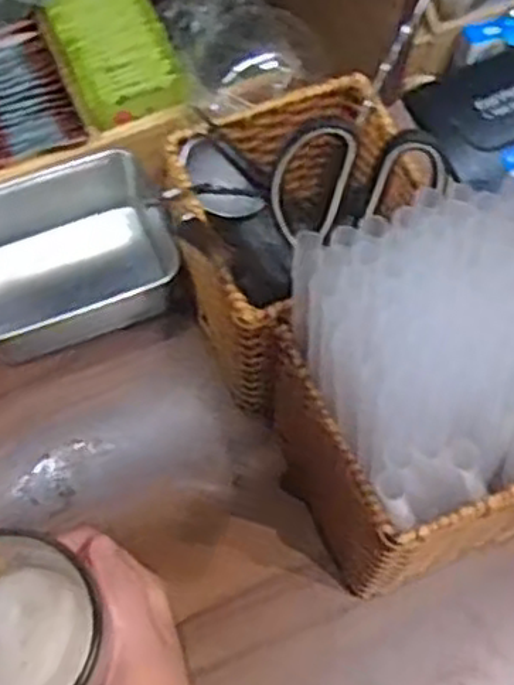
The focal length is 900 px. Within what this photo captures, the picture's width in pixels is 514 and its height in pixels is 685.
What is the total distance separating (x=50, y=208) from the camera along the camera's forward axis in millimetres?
599

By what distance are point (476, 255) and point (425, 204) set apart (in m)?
0.03

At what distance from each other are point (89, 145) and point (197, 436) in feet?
0.66

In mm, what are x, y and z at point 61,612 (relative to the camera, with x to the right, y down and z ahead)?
(-86, 118, 400)

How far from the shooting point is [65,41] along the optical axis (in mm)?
580

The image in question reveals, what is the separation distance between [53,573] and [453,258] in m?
0.22

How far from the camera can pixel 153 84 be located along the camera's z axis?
57.2cm

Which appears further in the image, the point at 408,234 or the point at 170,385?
the point at 170,385

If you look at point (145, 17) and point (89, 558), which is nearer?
point (89, 558)

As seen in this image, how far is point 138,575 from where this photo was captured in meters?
0.41

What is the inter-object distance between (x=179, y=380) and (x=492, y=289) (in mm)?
257

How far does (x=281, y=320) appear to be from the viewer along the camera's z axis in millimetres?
444

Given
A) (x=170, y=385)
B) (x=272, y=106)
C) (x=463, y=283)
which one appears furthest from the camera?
(x=170, y=385)

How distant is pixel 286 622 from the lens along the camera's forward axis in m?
0.52

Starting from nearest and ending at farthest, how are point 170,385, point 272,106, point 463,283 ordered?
point 463,283, point 272,106, point 170,385

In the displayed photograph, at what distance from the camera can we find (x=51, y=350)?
57.5 cm

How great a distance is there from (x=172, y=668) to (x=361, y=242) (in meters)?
0.21

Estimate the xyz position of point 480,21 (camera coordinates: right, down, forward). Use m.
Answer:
(0.180, -0.259, 0.723)

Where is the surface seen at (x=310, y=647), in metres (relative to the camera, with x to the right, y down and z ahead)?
(0.029, 0.170, 0.517)

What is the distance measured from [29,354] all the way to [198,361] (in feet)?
0.36

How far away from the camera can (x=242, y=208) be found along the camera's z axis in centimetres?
50.8

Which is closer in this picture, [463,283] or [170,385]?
[463,283]

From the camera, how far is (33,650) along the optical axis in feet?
1.29
